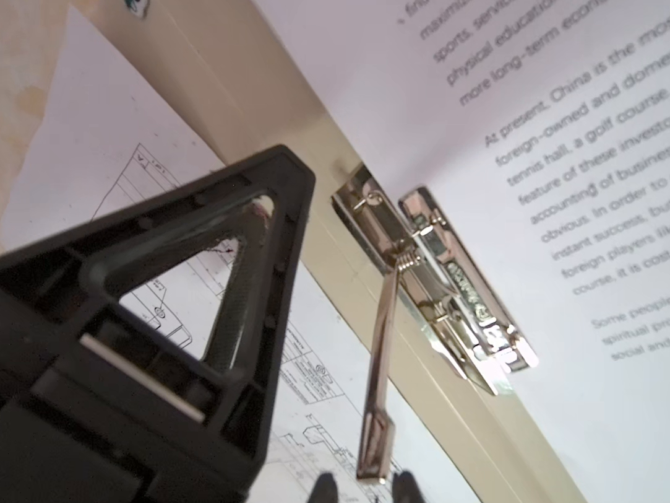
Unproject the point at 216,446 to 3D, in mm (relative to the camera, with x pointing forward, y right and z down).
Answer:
(83, -23, 36)

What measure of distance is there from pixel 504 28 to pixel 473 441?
0.513ft

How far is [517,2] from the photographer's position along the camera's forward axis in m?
0.101

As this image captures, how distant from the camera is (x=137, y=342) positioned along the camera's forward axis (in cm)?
8.9

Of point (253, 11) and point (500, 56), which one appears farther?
point (253, 11)

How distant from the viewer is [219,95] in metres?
0.156

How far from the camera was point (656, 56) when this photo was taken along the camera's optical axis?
0.303ft

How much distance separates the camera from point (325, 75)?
0.437ft

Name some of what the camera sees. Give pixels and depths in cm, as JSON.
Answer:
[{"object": "metal clip", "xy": [453, 278], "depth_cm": 14.6}]

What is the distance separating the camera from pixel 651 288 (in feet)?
0.384

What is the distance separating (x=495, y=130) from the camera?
0.117 metres

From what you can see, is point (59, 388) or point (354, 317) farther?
point (354, 317)

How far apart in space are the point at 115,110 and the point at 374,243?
12.5 cm

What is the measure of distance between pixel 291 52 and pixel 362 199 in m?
0.050

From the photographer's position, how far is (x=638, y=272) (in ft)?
0.384

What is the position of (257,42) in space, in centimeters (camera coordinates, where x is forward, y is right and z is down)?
(13.9, -2.5, -6.4)

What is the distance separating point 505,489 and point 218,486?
162mm

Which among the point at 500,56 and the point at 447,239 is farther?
the point at 447,239
